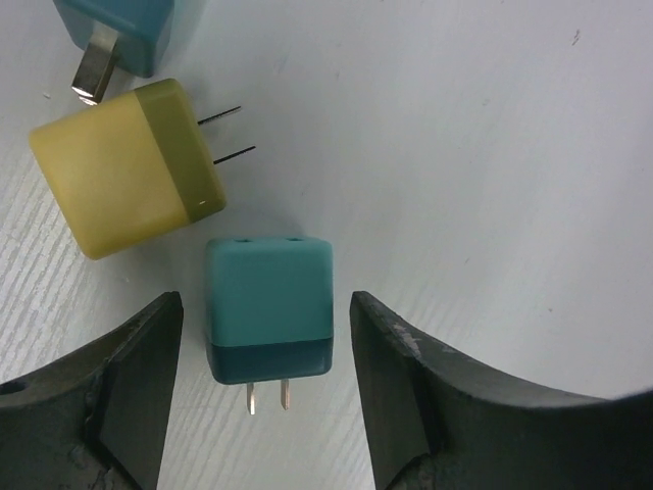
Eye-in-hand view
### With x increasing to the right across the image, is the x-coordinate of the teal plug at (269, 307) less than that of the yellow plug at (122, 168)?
no

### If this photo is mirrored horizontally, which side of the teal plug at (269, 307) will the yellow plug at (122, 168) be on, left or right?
right

